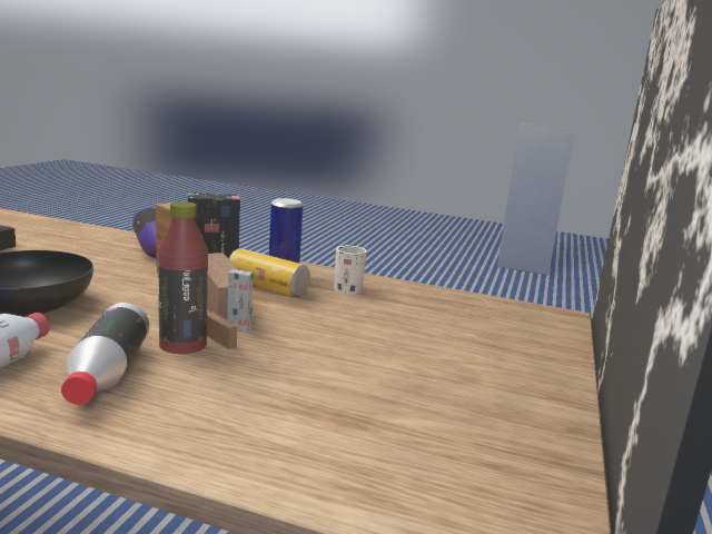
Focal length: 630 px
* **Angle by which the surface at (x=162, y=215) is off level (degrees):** 90
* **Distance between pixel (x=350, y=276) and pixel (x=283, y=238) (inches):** 5.0
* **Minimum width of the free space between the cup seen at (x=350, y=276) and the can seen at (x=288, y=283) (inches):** 1.8
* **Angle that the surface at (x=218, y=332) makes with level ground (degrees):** 90
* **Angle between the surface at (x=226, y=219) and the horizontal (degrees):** 90
